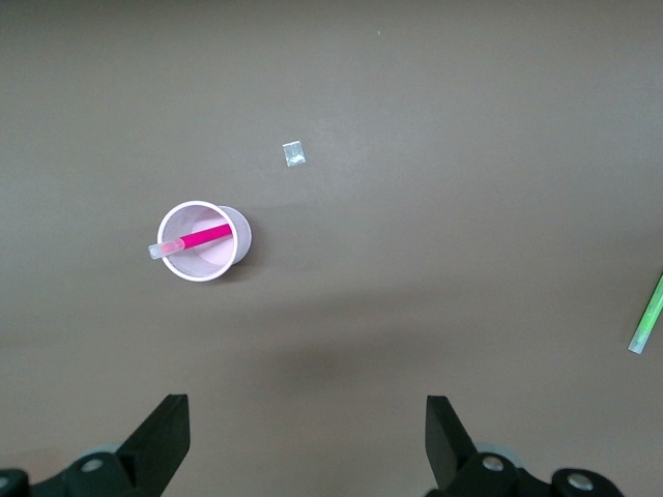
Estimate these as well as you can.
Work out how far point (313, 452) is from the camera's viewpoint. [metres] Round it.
0.58 metres
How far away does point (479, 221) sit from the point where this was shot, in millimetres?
538 millimetres
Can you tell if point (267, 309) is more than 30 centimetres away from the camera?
yep
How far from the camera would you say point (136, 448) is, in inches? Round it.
4 inches
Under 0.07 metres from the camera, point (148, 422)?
nope
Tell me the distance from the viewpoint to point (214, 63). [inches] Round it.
20 inches
